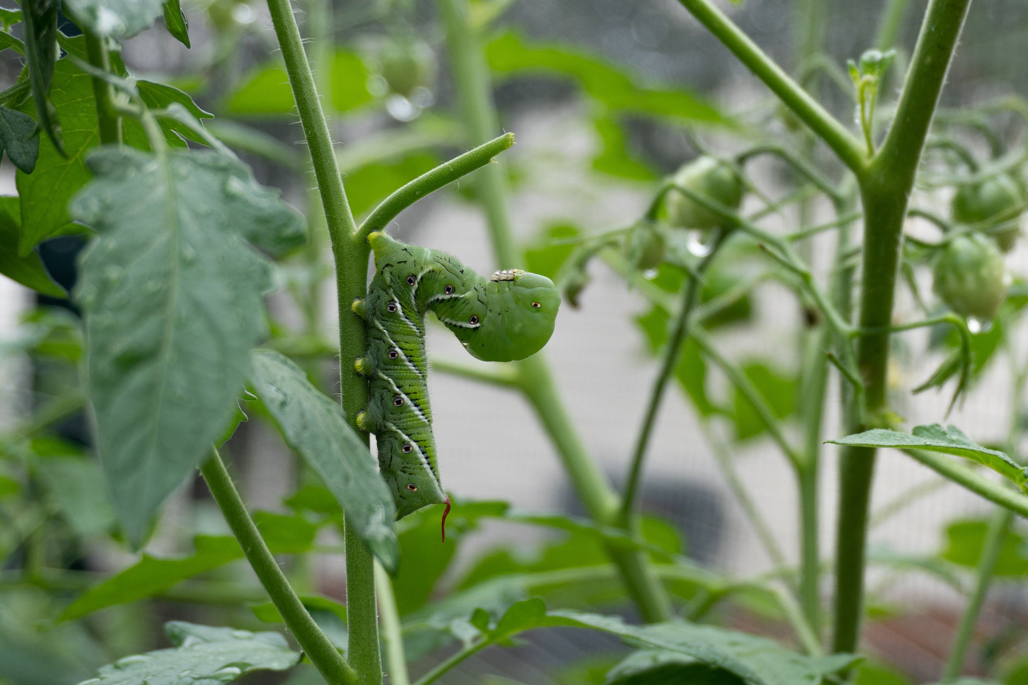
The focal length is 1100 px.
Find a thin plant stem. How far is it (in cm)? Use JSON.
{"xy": [664, 378], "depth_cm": 28.3}
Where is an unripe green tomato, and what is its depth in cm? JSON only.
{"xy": [970, 276], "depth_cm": 25.7}
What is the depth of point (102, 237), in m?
0.15
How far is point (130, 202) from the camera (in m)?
0.15
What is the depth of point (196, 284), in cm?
15.1
